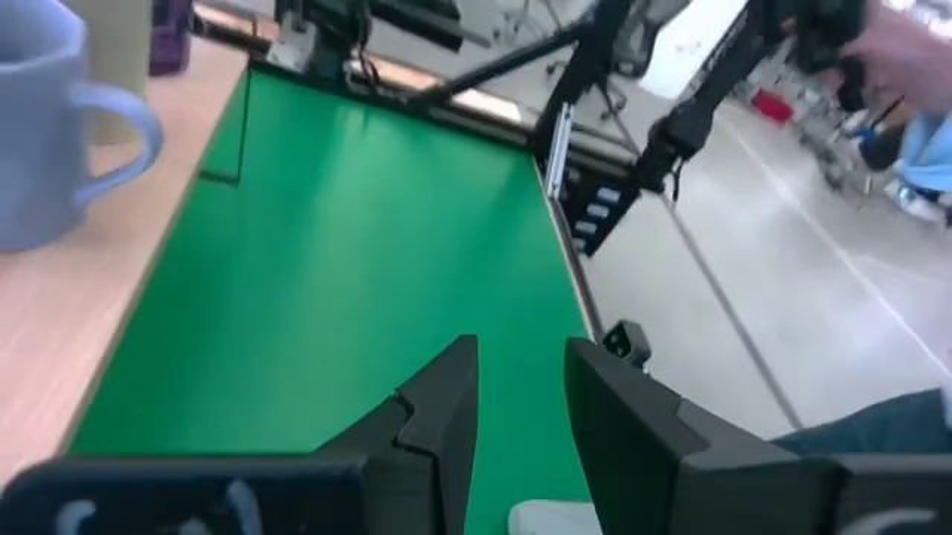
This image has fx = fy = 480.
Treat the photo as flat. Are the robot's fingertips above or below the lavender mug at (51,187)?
Below.

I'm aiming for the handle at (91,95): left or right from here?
Left.

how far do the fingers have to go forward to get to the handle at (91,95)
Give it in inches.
5.1 in.

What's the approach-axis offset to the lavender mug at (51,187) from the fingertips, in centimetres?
12.5 cm.

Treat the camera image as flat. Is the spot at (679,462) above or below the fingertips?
Below.

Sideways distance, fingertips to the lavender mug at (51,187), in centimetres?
21.1 cm left.

